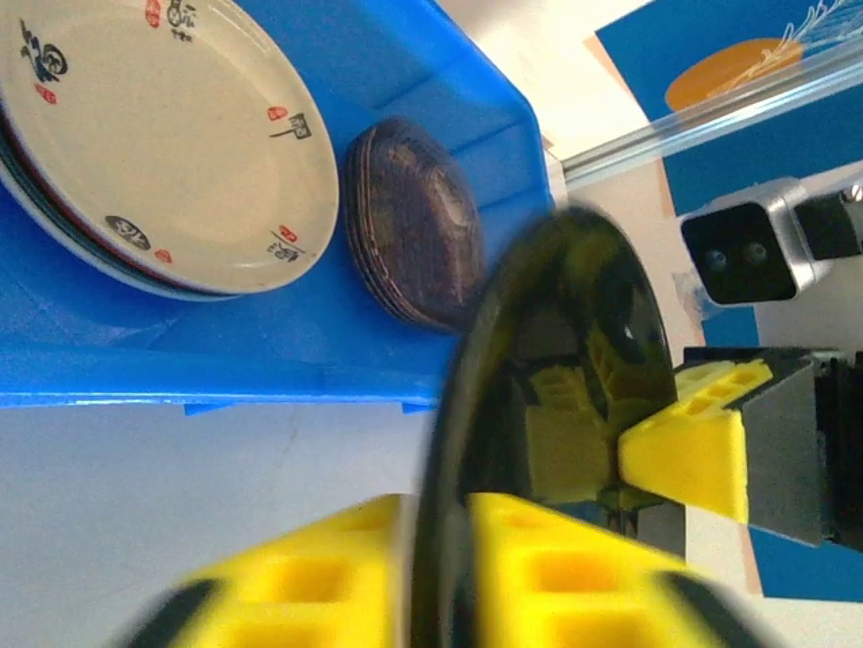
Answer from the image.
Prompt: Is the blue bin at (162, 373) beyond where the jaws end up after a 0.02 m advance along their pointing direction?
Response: yes

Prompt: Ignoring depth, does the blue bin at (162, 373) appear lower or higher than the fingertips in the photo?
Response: higher

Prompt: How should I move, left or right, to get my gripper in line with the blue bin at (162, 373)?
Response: left

